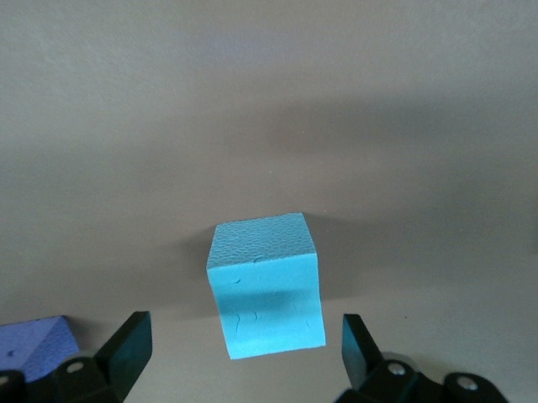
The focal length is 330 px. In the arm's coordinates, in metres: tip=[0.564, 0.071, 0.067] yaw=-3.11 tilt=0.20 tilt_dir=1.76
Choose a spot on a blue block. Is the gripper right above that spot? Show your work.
Blue block: at (262, 262)
Spot straight below the gripper: (250, 303)
Offset right in the picture ≈ 0.007 m
Offset up in the picture ≈ 0.025 m
Picture right, in the arm's axes = (cos(yaw), sin(yaw)) = (cos(-3.11), sin(-3.11)) = (-1.000, -0.032)
Picture up, in the arm's axes = (-sin(yaw), cos(yaw)) = (0.032, -1.000)
Move = offset right × picture right + offset up × picture up = 0.007 × (-1.000, -0.032) + 0.025 × (0.032, -1.000) = (-0.006, -0.025) m
Target = tip + move = (0.564, 0.071) + (-0.006, -0.025) = (0.558, 0.046) m
Length of the move = √((-0.006)² + (-0.025)²) = 0.026 m
Lined up (within 0.02 m)? 0.026 ≥ 0.02, so no
